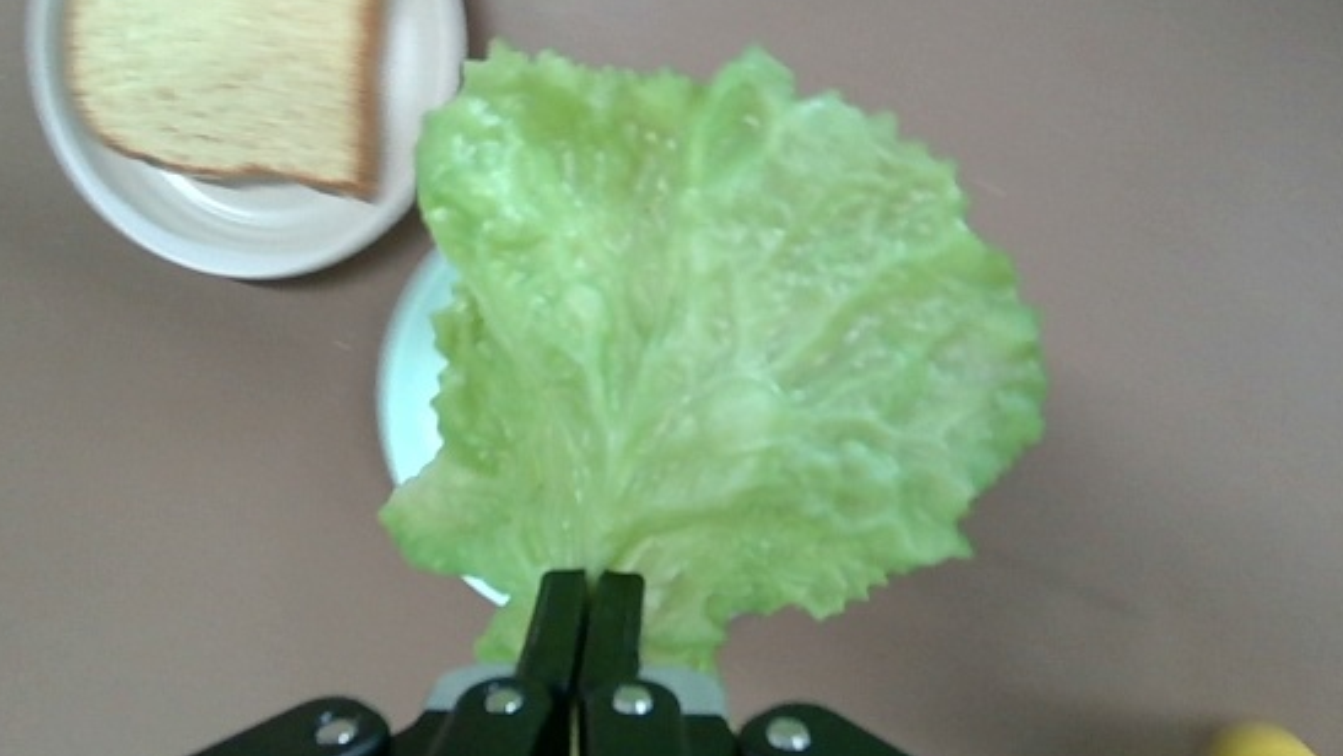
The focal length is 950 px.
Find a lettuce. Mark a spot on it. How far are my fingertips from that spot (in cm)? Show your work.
Where the fingertips would meet: pixel (596, 631), depth ≈ 16.4 cm
Lettuce: pixel (715, 354), depth ≈ 14.8 cm
Ahead = object depth - fingertip depth = 14.8 - 16.4 = -1.6 cm
Right of the fingertips ≈ 2.0 cm
Down from the fingertips ≈ -4.9 cm
Distance = √(ahead² + right² + down²) = √((-1.6)² + 2.0² + (-4.9)²) = 5.5 cm
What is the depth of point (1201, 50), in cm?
38.7
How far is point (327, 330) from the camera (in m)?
0.445
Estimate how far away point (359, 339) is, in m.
0.443
